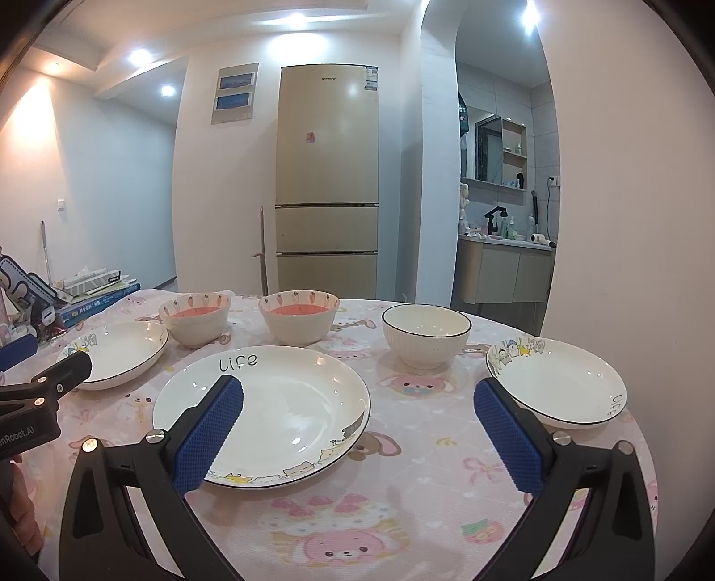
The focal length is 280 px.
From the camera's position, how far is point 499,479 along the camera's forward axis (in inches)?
6.44

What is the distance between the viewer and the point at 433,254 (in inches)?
59.41

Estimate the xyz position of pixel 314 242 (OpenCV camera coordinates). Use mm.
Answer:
(-210, -285, 1355)

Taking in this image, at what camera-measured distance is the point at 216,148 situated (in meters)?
1.55

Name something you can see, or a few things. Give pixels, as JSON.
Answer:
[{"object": "plain white ribbed bowl", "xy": [424, 335]}]

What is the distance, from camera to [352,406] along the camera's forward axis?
23.7cm

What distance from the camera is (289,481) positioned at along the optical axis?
0.464 ft

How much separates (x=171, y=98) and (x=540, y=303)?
429.1cm

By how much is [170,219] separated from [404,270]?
3411mm

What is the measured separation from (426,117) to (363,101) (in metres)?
0.38

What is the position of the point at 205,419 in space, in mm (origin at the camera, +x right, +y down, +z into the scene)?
(-49, 40, 74)

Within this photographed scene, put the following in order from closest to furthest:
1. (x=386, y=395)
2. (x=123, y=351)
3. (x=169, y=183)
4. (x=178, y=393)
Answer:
(x=178, y=393) < (x=386, y=395) < (x=123, y=351) < (x=169, y=183)

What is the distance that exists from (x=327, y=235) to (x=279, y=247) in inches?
10.02

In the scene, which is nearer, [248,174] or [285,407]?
[285,407]

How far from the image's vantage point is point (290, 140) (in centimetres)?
118.6

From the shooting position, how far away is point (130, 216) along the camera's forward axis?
2.30 meters

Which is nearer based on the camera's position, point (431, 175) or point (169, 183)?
point (431, 175)

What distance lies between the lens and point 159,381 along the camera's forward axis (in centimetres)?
24.6
